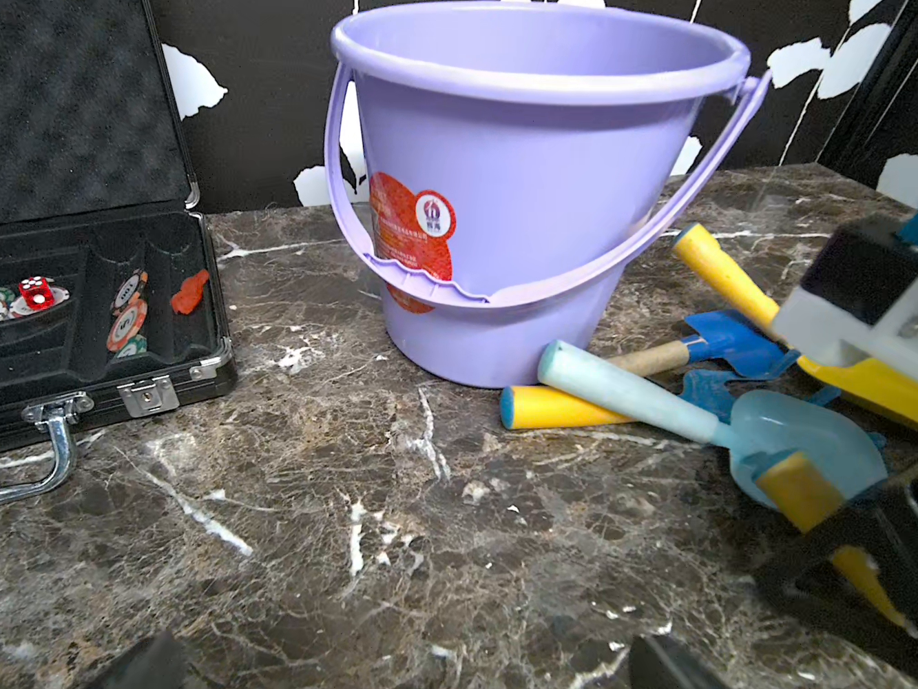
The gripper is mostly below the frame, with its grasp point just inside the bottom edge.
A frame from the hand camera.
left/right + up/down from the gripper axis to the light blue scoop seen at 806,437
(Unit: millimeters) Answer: Right by 236mm and down by 56mm.
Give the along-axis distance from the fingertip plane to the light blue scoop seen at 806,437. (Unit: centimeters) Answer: 16.7cm.
